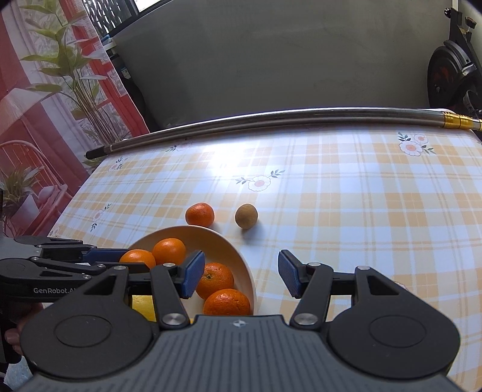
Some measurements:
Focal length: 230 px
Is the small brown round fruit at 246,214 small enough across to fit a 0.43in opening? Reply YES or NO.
NO
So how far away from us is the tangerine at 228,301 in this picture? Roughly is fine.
16cm
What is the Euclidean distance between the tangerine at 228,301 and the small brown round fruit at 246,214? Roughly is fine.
10cm
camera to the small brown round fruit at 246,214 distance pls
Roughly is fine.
24cm
